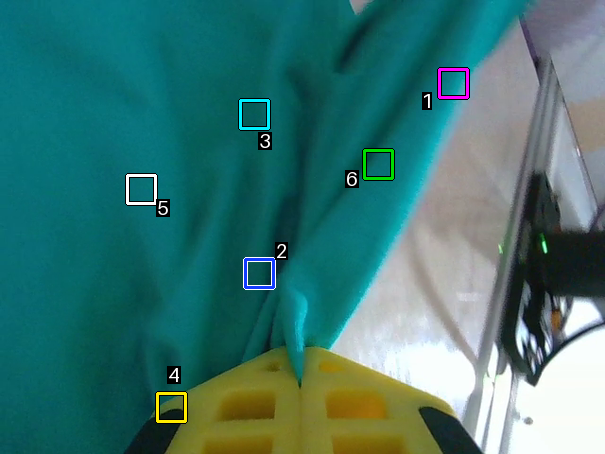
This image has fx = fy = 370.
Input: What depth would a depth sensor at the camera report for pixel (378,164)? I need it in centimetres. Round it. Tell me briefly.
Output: In camera coordinates, pixel (378,164) has a depth of 12 centimetres.
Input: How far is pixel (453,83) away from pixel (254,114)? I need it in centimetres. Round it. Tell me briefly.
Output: The Euclidean distance from pixel (453,83) to pixel (254,114) measures 8 centimetres.
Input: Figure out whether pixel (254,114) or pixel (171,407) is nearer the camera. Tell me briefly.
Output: Of pixel (171,407) and pixel (254,114), the one in front from the camera's view is pixel (171,407).
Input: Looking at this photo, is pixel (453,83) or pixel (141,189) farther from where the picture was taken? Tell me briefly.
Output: Between pixel (453,83) and pixel (141,189), the object deeper in the scene is pixel (453,83).
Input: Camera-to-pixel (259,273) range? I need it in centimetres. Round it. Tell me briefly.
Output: Pixel (259,273) is at a depth of 12 centimetres.
